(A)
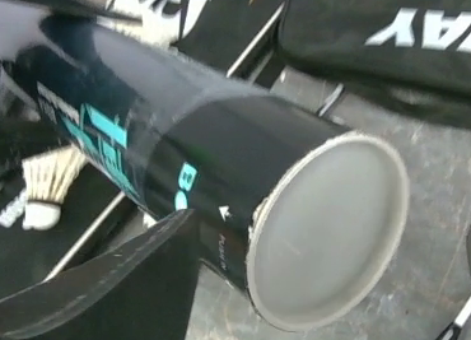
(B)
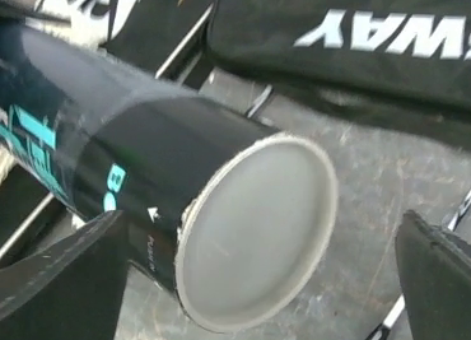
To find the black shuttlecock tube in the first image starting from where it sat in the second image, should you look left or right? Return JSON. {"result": "right"}
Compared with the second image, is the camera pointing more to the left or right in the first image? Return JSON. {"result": "left"}
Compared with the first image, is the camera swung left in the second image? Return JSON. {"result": "no"}
